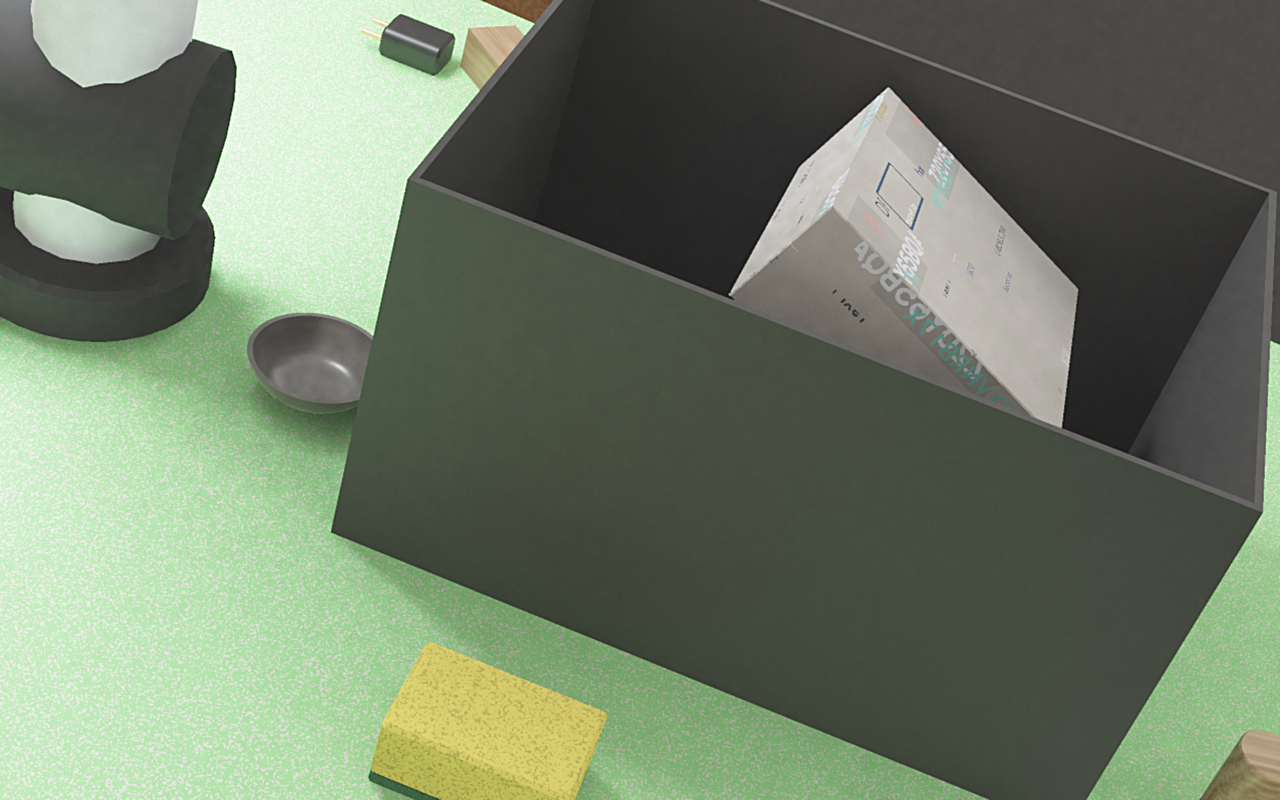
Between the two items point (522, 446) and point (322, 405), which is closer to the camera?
point (522, 446)

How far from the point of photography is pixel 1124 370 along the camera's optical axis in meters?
1.16

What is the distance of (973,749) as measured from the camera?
0.96 m

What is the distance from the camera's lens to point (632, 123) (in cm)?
116.3

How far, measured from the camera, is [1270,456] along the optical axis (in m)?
1.28

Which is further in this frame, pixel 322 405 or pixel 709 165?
pixel 709 165

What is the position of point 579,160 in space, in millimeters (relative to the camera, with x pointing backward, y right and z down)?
(-1187, -37, -145)

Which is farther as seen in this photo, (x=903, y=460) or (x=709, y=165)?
(x=709, y=165)

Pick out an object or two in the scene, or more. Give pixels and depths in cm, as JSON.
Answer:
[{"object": "charger", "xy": [414, 43], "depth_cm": 136.3}, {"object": "sponge", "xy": [482, 735], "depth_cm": 87.2}]

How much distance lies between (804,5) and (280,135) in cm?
243.2

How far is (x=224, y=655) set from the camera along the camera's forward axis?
0.92 meters

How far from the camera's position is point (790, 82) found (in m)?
1.12

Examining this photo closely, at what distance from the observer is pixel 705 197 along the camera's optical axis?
1.18 m

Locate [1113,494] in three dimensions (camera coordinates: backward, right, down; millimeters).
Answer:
(-857, 207, 41)

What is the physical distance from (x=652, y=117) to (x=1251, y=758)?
493mm

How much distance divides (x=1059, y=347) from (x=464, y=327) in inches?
12.65

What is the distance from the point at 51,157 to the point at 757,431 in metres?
0.40

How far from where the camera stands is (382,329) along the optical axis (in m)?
0.92
